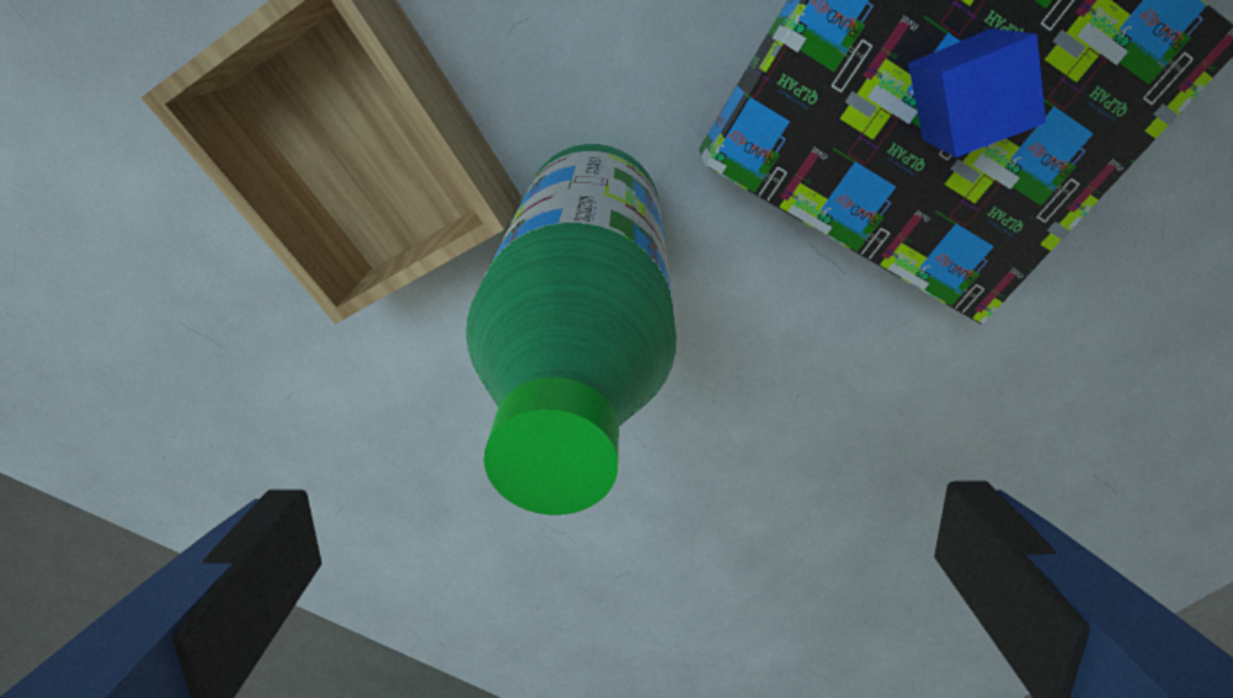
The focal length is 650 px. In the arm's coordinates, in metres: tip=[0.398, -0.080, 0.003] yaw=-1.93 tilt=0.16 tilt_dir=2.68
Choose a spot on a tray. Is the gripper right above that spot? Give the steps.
Tray: at (339, 146)
Spot straight below the gripper: (627, 330)
Gap right in the picture ≈ -0.129 m
Gap up in the picture ≈ 0.018 m
Picture right, in the arm's axes = (cos(yaw), sin(yaw)) = (cos(-1.93), sin(-1.93)) = (-0.352, -0.936)
Picture up, in the arm's axes = (-sin(yaw), cos(yaw)) = (0.936, -0.352)
Move = gap right * picture right + gap up * picture up = -0.129 * (-0.352, -0.936) + 0.018 * (0.936, -0.352) = (0.062, 0.114) m
New position = tip + move = (0.398, -0.080) + (0.062, 0.114) = (0.460, 0.034) m
Length of the move = sqrt(0.062^2 + 0.114^2) = 0.130 m
Lined up (within 0.02 m)? 0.130 >= 0.02, so no
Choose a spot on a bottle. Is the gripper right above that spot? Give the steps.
Bottle: at (572, 327)
Spot straight below the gripper: (627, 330)
Gap right in the picture ≈ -0.014 m
Gap up in the picture ≈ 0.004 m
Picture right, in the arm's axes = (cos(yaw), sin(yaw)) = (cos(-1.93), sin(-1.93)) = (-0.352, -0.936)
Picture up, in the arm's axes = (-sin(yaw), cos(yaw)) = (0.936, -0.352)
Move = gap right * picture right + gap up * picture up = -0.014 * (-0.352, -0.936) + 0.004 * (0.936, -0.352) = (0.009, 0.012) m
New position = tip + move = (0.398, -0.080) + (0.009, 0.012) = (0.407, -0.068) m
Length of the move = sqrt(0.009^2 + 0.012^2) = 0.015 m
Lined up (within 0.02 m)? 0.015 < 0.02, so yes
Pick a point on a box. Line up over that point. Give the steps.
Box: at (921, 202)
Spot straight below the gripper: (627, 330)
Gap right in the picture ≈ 0.119 m
Gap up in the picture ≈ -0.001 m
Picture right, in the arm's axes = (cos(yaw), sin(yaw)) = (cos(-1.93), sin(-1.93)) = (-0.352, -0.936)
Picture up, in the arm's axes = (-sin(yaw), cos(yaw)) = (0.936, -0.352)
Move = gap right * picture right + gap up * picture up = 0.119 * (-0.352, -0.936) + (-0.001) * (0.936, -0.352) = (-0.043, -0.111) m
New position = tip + move = (0.398, -0.080) + (-0.043, -0.111) = (0.355, -0.191) m
Length of the move = sqrt((-0.043)^2 + (-0.111)^2) = 0.119 m
Lined up before moving (within 0.02 m)? 0.119 >= 0.02, so no
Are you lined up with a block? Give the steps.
Block: at (979, 90)
Spot straight below the gripper: (627, 330)
Gap right in the picture ≈ 0.117 m
Gap up in the picture ≈ 0.046 m
Picture right, in the arm's axes = (cos(yaw), sin(yaw)) = (cos(-1.93), sin(-1.93)) = (-0.352, -0.936)
Picture up, in the arm's axes = (-sin(yaw), cos(yaw)) = (0.936, -0.352)
Move = gap right * picture right + gap up * picture up = 0.117 * (-0.352, -0.936) + 0.046 * (0.936, -0.352) = (0.002, -0.126) m
New position = tip + move = (0.398, -0.080) + (0.002, -0.126) = (0.400, -0.206) m
Length of the move = sqrt(0.002^2 + (-0.126)^2) = 0.126 m
Lined up (within 0.02 m)? 0.126 >= 0.02, so no
